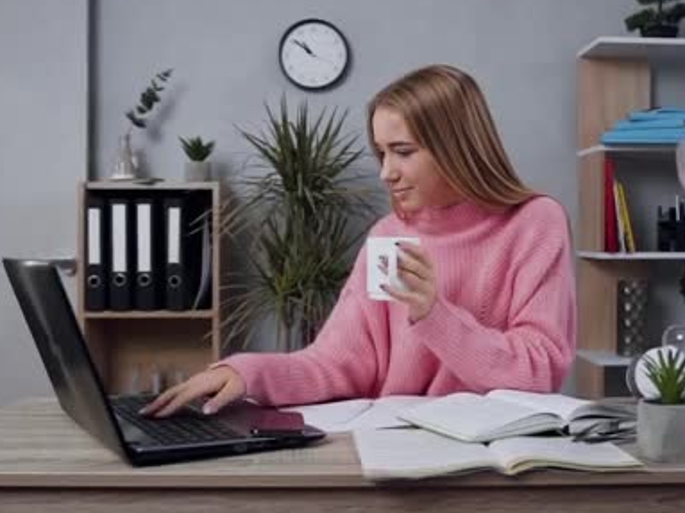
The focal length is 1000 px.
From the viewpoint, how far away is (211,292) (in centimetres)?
316

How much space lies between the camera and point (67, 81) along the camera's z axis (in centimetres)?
340

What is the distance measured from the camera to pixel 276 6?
3505 millimetres

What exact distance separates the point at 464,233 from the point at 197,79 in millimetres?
1917

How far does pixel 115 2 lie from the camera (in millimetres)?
3488

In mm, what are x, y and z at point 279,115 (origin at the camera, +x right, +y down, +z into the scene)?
(-218, -493, 3501)

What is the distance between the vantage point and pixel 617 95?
11.3 feet

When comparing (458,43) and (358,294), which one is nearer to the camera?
(358,294)

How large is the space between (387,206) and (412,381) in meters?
1.86

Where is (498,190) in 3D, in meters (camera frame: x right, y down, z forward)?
(0.28, -0.12, 1.79)

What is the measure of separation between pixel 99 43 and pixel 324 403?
2.23 metres

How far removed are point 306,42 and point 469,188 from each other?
1.86 meters

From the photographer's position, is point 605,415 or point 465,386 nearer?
point 605,415

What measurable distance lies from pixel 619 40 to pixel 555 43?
409 millimetres

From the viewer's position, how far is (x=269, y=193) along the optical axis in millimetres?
3388

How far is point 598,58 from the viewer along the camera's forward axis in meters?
3.45

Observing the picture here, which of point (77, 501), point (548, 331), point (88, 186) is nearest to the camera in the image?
point (77, 501)

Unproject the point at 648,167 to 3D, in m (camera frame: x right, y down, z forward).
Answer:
(1.11, -0.32, 3.57)

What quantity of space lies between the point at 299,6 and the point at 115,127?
0.77m

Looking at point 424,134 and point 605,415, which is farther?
point 424,134

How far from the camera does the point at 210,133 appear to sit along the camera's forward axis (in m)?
3.51

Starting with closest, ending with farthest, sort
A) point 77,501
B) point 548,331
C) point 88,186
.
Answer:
point 77,501, point 548,331, point 88,186

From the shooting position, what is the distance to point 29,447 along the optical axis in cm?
125
